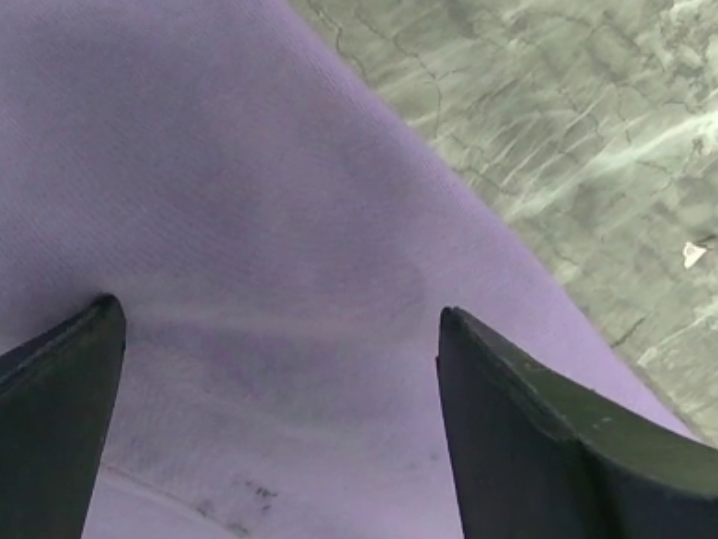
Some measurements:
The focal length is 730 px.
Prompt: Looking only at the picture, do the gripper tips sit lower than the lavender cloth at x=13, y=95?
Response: Yes.

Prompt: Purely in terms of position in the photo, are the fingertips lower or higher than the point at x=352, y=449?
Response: The fingertips are higher in the photo.

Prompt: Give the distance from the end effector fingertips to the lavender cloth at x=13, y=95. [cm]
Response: About 6.6 centimetres from the lavender cloth.

